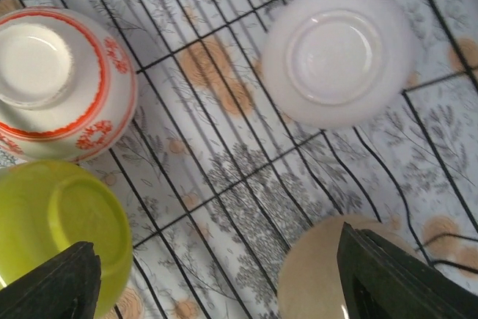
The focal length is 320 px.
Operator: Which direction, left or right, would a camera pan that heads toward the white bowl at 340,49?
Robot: right
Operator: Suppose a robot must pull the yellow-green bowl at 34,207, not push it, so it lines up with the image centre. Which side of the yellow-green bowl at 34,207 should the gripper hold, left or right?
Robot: right
